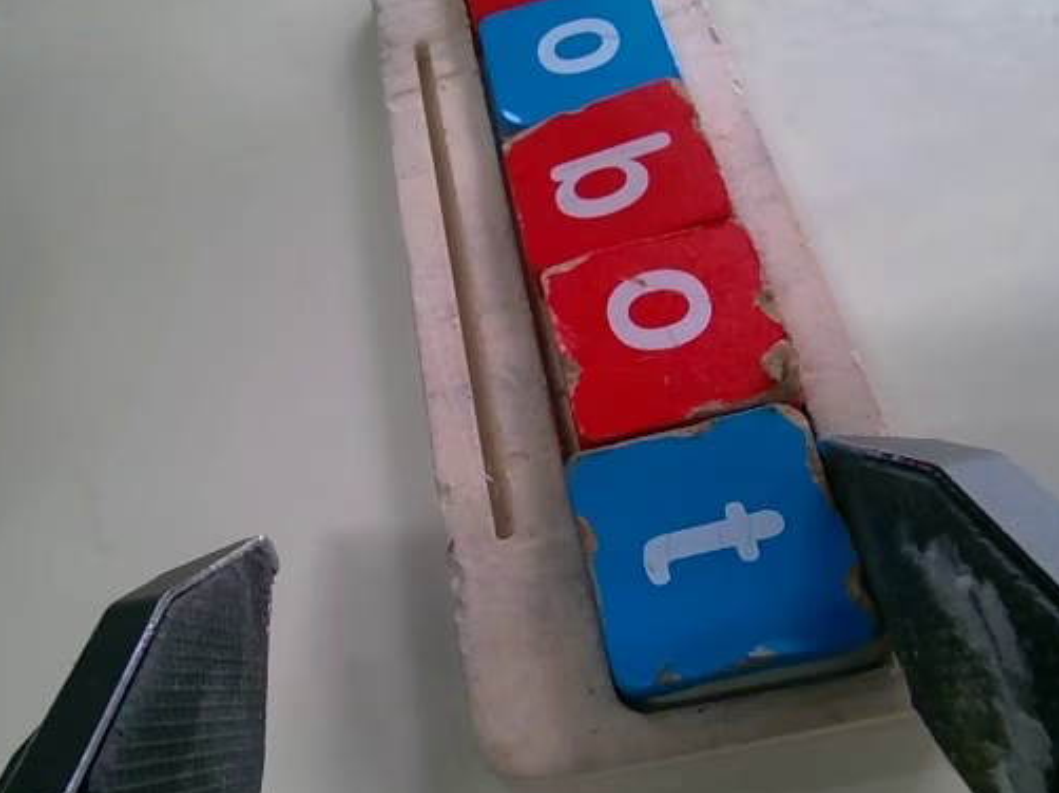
From this photo, how wide is the blue block at column 720, row 551? Answer in inches. Tell me briefly. Answer: 1 inch wide.
What is the direct line distance between the blue block at column 720, row 551 and the wooden tray at column 551, row 720? Answer in inches. Tell me briefly. Answer: About 1 inch apart.
